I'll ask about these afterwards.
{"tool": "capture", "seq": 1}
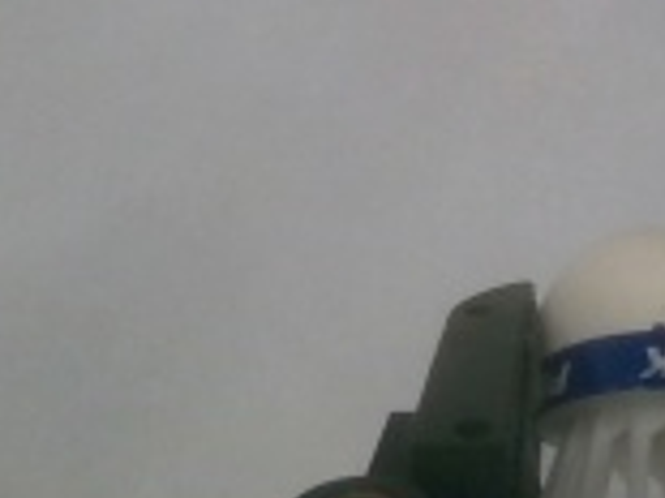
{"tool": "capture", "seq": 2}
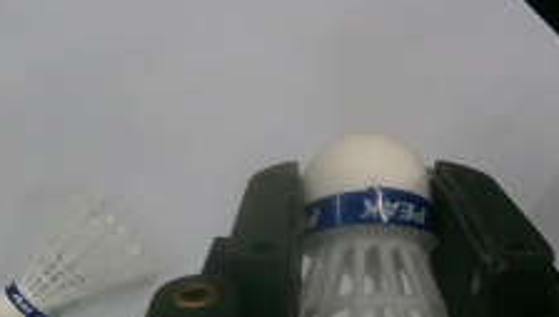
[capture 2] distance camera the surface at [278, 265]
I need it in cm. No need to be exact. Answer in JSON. {"result_cm": 8}
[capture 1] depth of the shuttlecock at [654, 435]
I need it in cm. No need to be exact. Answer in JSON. {"result_cm": 8}
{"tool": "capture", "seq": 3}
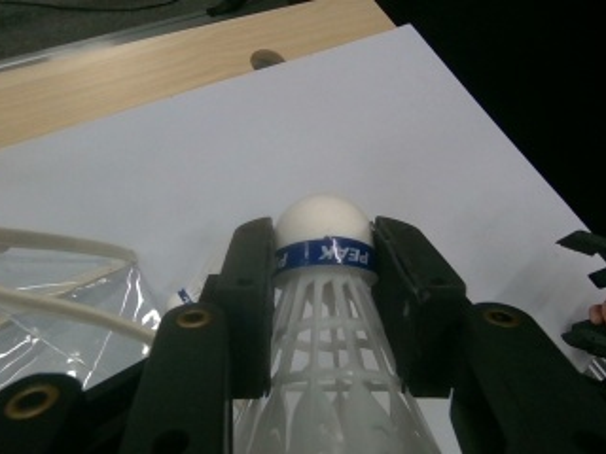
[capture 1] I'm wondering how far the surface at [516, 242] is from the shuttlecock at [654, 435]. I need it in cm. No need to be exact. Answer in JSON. {"result_cm": 14}
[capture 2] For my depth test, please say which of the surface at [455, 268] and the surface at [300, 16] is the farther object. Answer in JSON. {"result": "surface at [300, 16]"}
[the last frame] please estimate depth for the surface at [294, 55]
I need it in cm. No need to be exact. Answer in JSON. {"result_cm": 55}
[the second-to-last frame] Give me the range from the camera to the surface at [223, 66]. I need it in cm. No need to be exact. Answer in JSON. {"result_cm": 40}
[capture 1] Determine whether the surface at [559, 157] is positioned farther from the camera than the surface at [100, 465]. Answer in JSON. {"result": true}
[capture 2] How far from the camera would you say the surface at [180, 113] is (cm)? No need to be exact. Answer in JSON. {"result_cm": 38}
